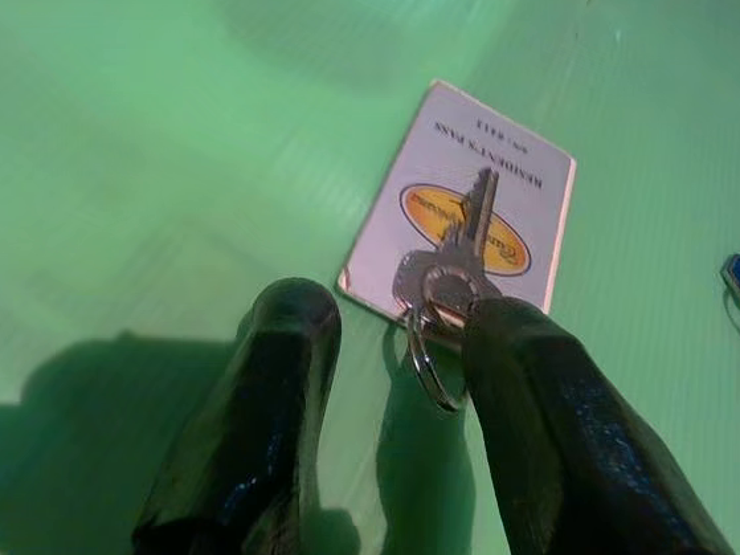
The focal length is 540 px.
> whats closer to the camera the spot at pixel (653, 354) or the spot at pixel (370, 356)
spot at pixel (370, 356)
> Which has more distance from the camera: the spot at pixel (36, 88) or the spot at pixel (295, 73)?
spot at pixel (295, 73)
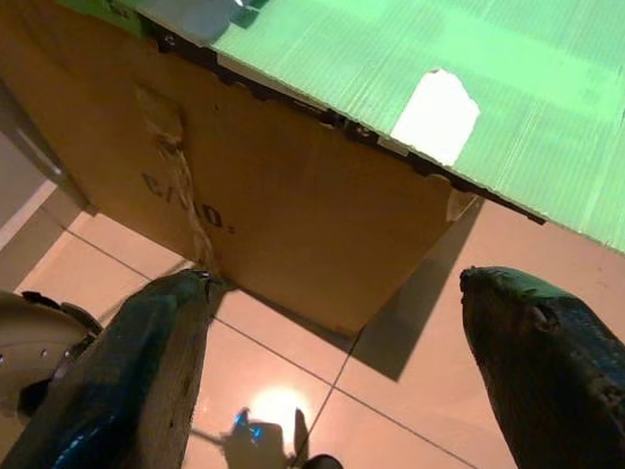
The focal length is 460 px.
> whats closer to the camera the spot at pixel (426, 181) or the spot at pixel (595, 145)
spot at pixel (595, 145)
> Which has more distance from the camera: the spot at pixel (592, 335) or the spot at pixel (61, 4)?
spot at pixel (61, 4)
